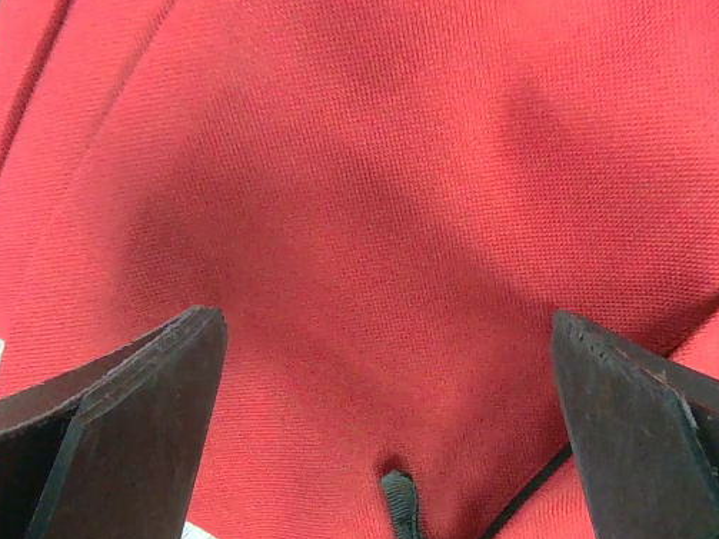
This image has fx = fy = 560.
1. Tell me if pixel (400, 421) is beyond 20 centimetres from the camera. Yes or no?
No
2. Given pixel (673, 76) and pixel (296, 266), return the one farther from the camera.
pixel (296, 266)
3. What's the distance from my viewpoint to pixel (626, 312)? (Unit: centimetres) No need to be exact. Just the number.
14
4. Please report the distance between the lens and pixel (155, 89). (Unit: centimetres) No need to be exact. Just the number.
15
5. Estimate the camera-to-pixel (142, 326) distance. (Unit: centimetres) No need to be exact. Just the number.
16
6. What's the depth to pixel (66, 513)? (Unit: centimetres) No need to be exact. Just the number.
8
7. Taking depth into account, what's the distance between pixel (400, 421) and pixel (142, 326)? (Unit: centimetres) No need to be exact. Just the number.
8
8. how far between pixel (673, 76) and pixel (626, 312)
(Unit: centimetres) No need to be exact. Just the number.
6
